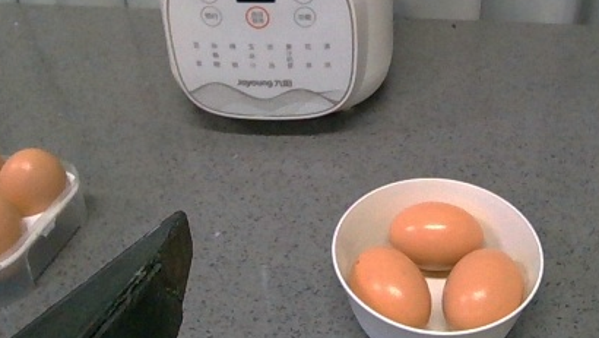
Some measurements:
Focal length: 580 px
### Check whether the width of the egg near [384, 280] is under 5 centimetres.
Yep.

### how big is the egg near [384, 280] lengthwise
Measure in cm. A rough figure will do. Spell it out.
Five centimetres.

### At what distance from the camera does the egg near [384, 280] appear, in cm? A rough figure will do. Spell it out.
Thirty-one centimetres.

